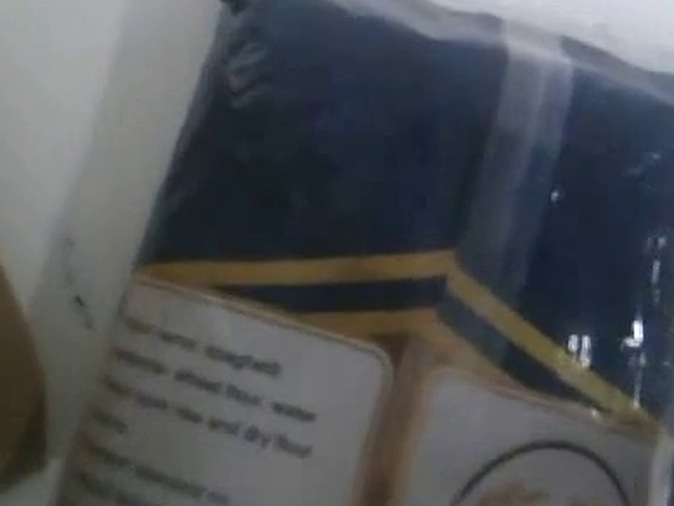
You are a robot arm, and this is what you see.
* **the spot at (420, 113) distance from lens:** 119 mm
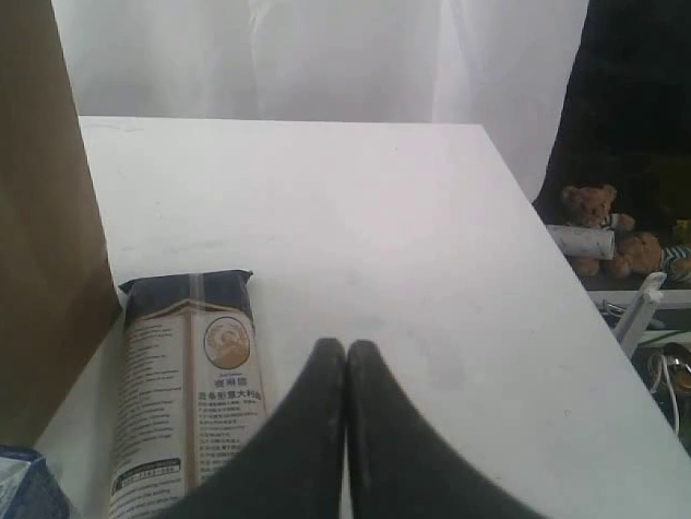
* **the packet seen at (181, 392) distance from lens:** 331 mm
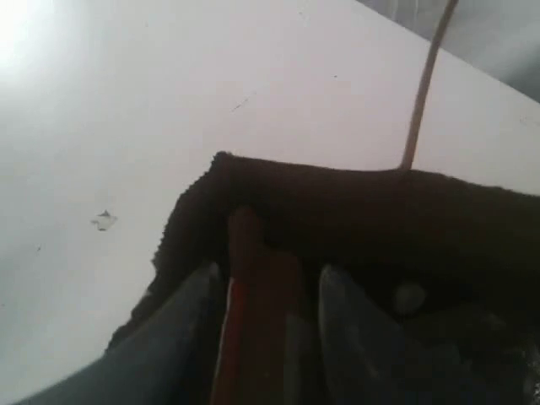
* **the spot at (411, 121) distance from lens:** 491 mm
